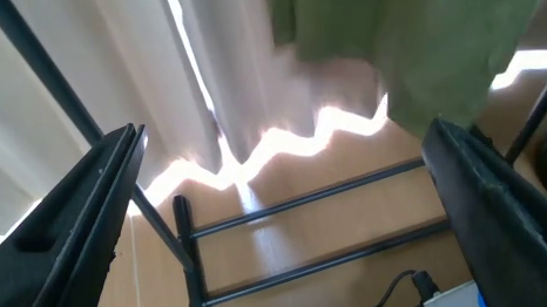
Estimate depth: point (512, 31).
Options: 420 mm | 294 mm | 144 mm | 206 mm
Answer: 420 mm
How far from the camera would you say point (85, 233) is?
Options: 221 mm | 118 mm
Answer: 118 mm
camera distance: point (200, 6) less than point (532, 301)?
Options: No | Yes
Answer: No
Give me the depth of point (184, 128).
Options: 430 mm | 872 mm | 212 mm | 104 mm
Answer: 872 mm
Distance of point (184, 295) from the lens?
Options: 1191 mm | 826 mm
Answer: 826 mm
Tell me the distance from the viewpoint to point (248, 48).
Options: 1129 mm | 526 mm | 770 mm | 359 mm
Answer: 770 mm
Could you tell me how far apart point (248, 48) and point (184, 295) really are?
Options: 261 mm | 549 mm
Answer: 549 mm
